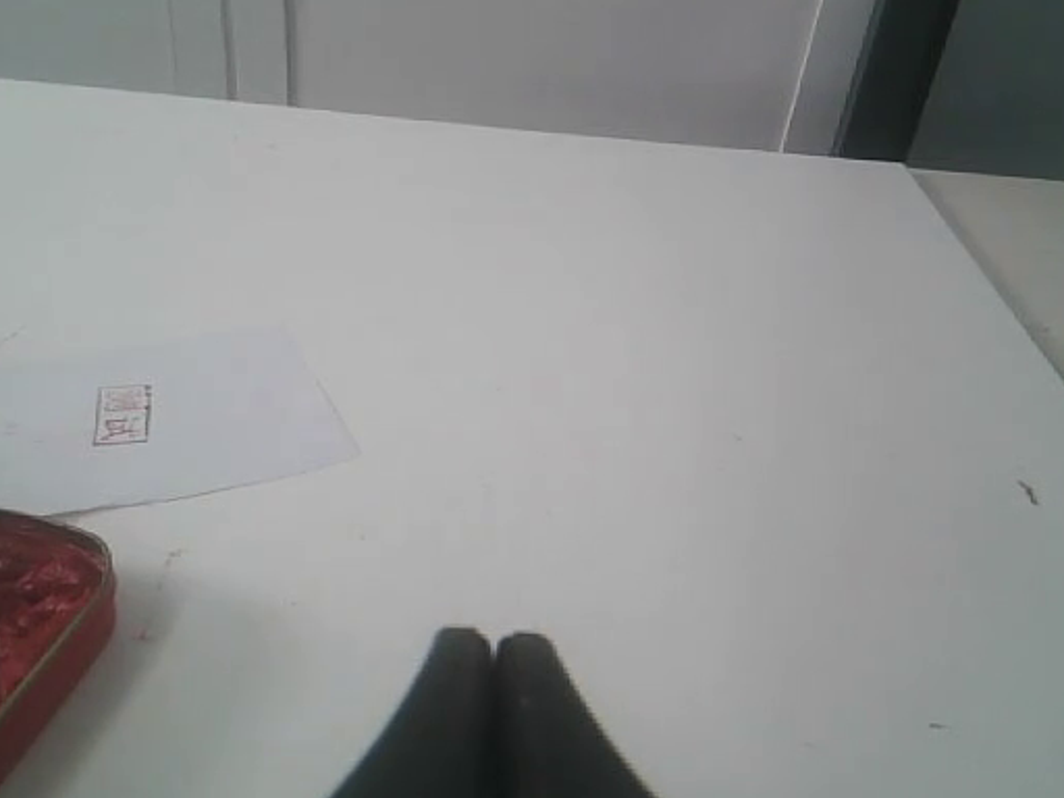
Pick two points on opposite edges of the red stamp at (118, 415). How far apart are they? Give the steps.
Actual size: about 2.1 cm
Edge pixels: (96, 415), (150, 415)
Apparent size = 150 - 96 = 54 px
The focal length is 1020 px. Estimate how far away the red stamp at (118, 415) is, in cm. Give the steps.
Depth = focal length * actual size / apparent size = 1020 * 2.1 / 54 = 39.7 cm
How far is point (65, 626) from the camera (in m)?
0.301
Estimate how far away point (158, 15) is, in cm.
101.7
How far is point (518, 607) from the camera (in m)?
0.340
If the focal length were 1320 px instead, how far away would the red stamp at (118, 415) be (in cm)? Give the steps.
Depth = focal length * actual size / apparent size = 1320 * 2.1 / 54 = 51.3 cm
